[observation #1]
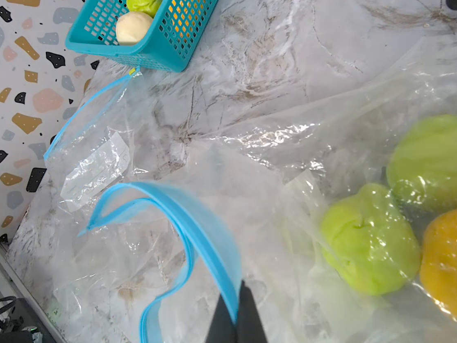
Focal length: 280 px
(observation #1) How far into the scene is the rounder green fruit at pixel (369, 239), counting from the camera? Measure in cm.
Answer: The range from the camera to the rounder green fruit at pixel (369, 239) is 22.2 cm.
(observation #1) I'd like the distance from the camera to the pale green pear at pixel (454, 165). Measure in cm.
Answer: The range from the camera to the pale green pear at pixel (454, 165) is 21.5 cm.
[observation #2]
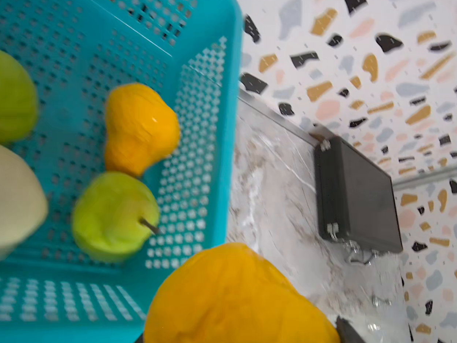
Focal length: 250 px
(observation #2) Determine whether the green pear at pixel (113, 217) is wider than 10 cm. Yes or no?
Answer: no
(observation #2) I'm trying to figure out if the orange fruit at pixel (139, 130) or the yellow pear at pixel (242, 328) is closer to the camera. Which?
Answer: Between the orange fruit at pixel (139, 130) and the yellow pear at pixel (242, 328), the one more in the foreground is the yellow pear.
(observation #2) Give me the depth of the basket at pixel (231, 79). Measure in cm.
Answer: Measured from the camera, the basket at pixel (231, 79) is 26.1 cm away.
